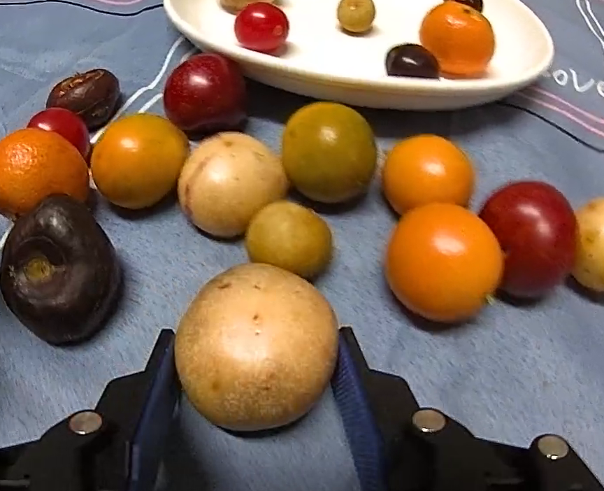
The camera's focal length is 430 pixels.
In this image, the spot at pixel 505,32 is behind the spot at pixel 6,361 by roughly 138 mm.
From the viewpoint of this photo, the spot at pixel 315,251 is 140 mm away.
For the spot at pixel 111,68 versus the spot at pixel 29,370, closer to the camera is the spot at pixel 29,370.
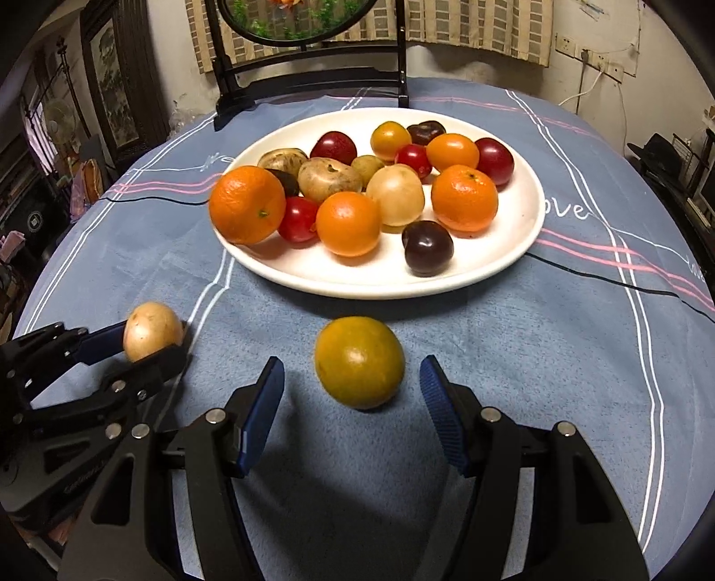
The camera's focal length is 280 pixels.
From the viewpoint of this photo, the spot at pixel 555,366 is 116 mm away.
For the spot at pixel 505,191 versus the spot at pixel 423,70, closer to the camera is the spot at pixel 505,191.
